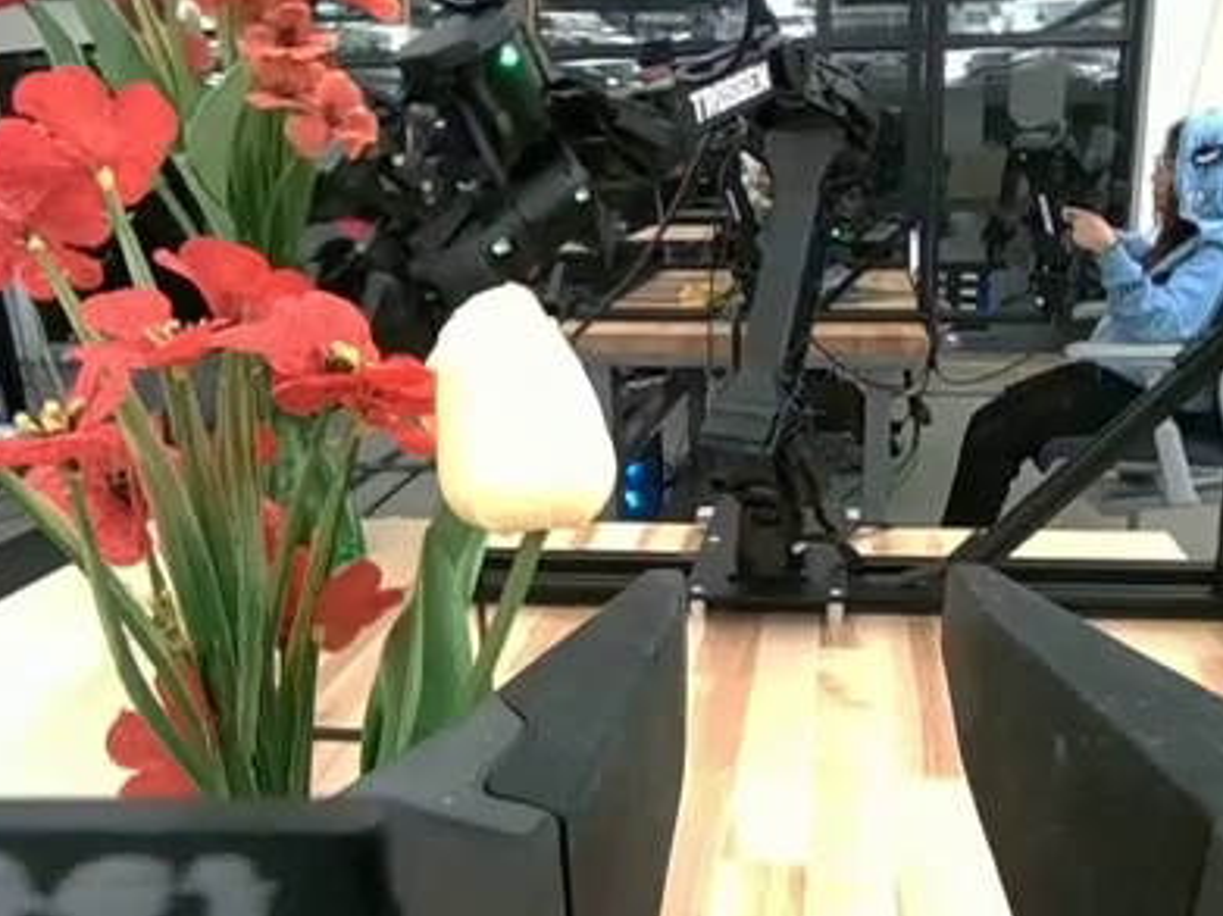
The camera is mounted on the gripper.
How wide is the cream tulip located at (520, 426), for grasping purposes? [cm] 3.2 cm
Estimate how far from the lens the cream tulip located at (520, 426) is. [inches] 7.9 in
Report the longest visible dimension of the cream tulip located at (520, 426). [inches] 2.0 in
